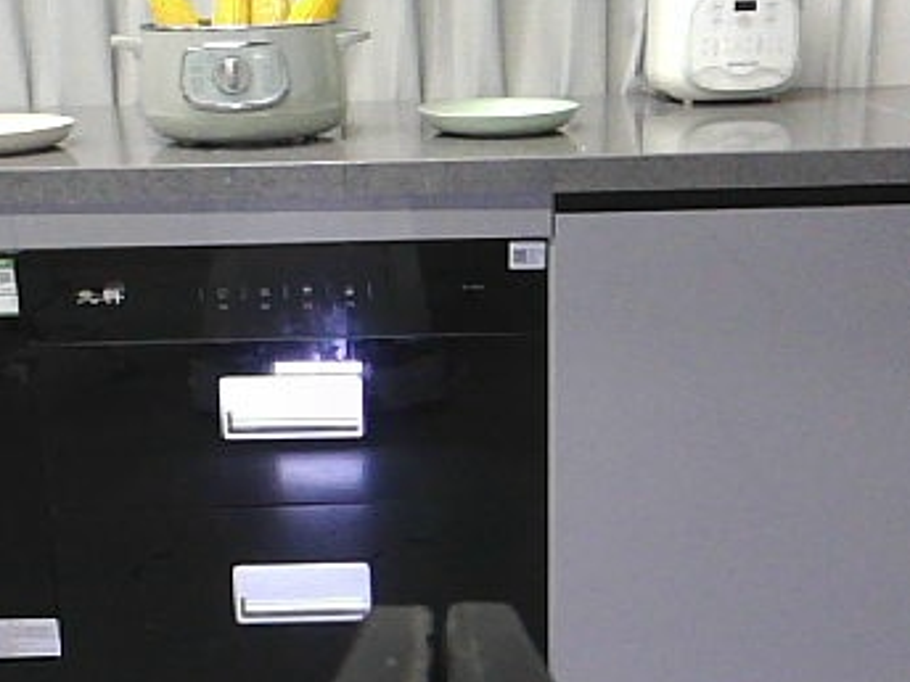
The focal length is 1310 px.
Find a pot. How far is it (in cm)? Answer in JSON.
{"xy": [220, 85], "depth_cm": 145.9}
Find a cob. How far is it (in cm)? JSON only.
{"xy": [316, 6], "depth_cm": 154.4}
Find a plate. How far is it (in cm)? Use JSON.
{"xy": [3, 130], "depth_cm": 149.3}
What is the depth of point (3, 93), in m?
2.01
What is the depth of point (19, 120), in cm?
161.8
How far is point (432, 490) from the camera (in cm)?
151.6
